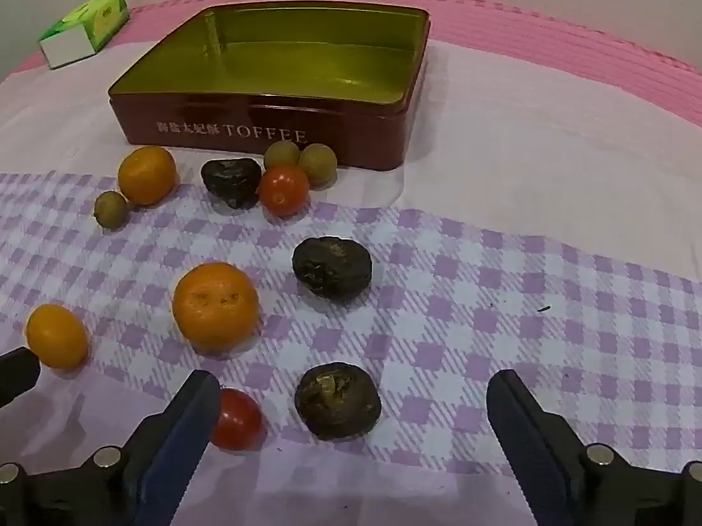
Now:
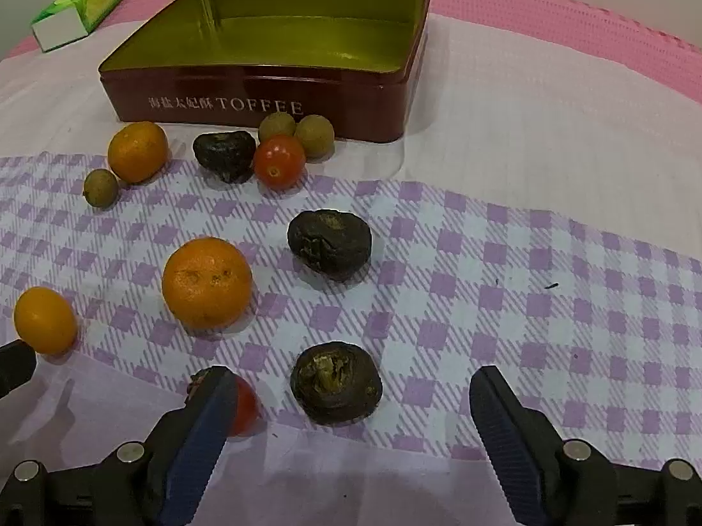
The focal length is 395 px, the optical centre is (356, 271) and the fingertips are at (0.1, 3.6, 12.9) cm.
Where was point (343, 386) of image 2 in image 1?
[344, 404]
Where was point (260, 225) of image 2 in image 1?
[266, 249]
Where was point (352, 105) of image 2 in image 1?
[354, 134]
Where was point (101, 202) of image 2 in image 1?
[111, 223]
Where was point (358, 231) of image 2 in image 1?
[359, 257]
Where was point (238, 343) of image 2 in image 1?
[244, 363]
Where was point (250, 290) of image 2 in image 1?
[256, 312]
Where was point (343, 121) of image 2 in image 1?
[345, 150]
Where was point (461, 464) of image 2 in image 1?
[456, 477]
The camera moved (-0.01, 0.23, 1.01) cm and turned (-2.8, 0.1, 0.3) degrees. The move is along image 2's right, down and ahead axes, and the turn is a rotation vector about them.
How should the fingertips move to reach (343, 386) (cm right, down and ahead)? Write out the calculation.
Match in image 1: (344, 404)
Lens distortion: small
Corrected for the turn = (344, 404) rotated by (2.8, -0.1, -0.3) degrees = (344, 383)
Disparity in y = 383 - 386 = -3 px, too small to triangulate
Estimated depth ≈ 14.7 cm
Right of the camera = (x - centre x) · depth / focal length = (343 - 356) · 14.7 / 395 = -0.5 cm
Down from the camera = (y - centre y) · depth / focal length = (386 - 271) · 14.7 / 395 = 4.3 cm
Offset = (right, down, depth) - fingertips = (-0.5, 4.3, 14.7) - (0.1, 3.6, 12.9) = (-0.6, 0.7, 1.8) cm
Between the fingers? no
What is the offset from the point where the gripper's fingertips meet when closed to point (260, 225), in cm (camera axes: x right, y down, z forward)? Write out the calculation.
Match in image 1: (266, 249)
Lens distortion: small
Corrected for the turn = (266, 249) rotated by (2.8, -0.1, -0.3) degrees = (265, 230)
Disparity in x = 265 - 260 = 5 px, too small to triangulate
Estimated depth ≈ 20.7 cm
Right of the camera = (x - centre x) · depth / focal length = (260 - 356) · 20.7 / 395 = -5.0 cm
Down from the camera = (y - centre y) · depth / focal length = (225 - 271) · 20.7 / 395 = -2.4 cm
Offset = (right, down, depth) - fingertips = (-5.0, -2.4, 20.7) - (0.1, 3.6, 12.9) = (-5.1, -6.0, 7.8) cm
Between the fingers? no
